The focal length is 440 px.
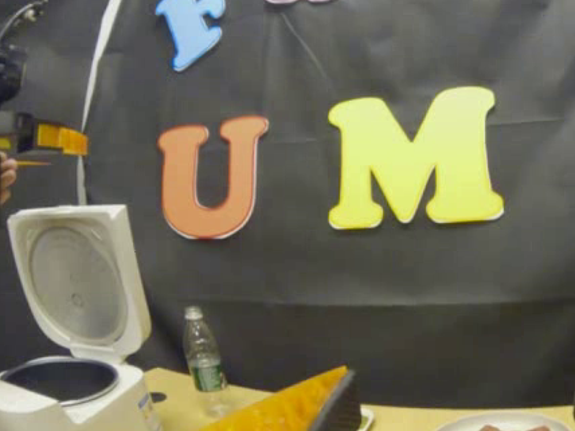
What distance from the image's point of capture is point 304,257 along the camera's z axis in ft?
2.98

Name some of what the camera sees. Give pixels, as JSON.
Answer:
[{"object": "white rice cooker", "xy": [47, 412]}, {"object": "water bottle", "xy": [204, 356]}]

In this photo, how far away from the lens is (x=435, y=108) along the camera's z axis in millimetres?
804

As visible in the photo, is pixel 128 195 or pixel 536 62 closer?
pixel 536 62

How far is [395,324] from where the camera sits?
0.80 metres

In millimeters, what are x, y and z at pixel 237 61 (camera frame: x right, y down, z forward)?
(-155, -430, 1042)

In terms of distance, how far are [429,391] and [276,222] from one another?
507 millimetres

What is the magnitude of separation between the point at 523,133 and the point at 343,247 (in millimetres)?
440

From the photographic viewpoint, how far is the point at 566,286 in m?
0.64

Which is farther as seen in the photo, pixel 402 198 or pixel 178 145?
pixel 178 145

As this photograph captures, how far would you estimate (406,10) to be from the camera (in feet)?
2.81

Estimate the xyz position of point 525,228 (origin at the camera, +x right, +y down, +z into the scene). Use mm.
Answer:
(423, 30, 687)

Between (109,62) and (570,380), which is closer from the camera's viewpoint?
(570,380)

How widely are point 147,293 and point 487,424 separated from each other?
2.836ft

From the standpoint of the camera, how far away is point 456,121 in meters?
0.78

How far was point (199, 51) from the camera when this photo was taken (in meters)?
1.10

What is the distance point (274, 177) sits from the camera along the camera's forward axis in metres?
0.95

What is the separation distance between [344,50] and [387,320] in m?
0.67
